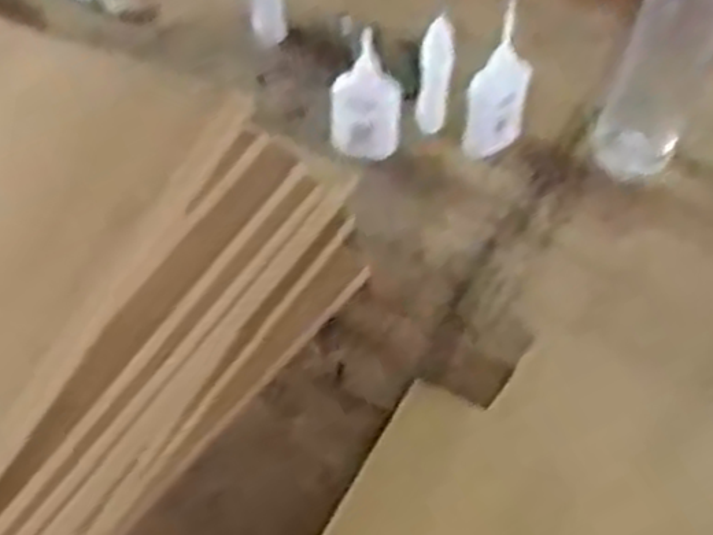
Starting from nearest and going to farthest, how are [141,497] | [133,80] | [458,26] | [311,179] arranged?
[141,497]
[311,179]
[133,80]
[458,26]

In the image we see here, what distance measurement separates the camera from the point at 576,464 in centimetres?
53.1

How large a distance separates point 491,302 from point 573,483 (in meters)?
0.136

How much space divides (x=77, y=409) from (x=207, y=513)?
102 millimetres

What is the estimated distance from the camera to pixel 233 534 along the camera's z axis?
0.527 metres

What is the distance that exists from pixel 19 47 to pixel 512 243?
34.7cm

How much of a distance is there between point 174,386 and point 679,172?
0.378 metres

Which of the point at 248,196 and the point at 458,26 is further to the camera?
the point at 458,26

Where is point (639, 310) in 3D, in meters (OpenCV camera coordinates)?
(0.176, 0.027, 0.614)

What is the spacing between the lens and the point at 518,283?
2.051 feet

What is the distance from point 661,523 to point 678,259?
0.639 feet

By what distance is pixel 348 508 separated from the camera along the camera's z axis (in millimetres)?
492

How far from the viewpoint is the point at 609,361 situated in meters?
0.588

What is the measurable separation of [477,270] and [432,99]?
5.75 inches

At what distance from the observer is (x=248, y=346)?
22.58 inches

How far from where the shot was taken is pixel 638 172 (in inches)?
26.72

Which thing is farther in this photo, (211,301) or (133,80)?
(133,80)

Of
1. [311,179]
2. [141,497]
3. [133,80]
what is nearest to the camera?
[141,497]

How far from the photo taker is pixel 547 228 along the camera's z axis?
2.163 feet

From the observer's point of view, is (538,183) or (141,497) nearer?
(141,497)

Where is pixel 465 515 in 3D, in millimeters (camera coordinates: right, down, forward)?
(56, 128, 499)

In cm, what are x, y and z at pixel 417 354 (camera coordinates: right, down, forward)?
(3.7, 5.4, 59.5)

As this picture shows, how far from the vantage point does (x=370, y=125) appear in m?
0.689
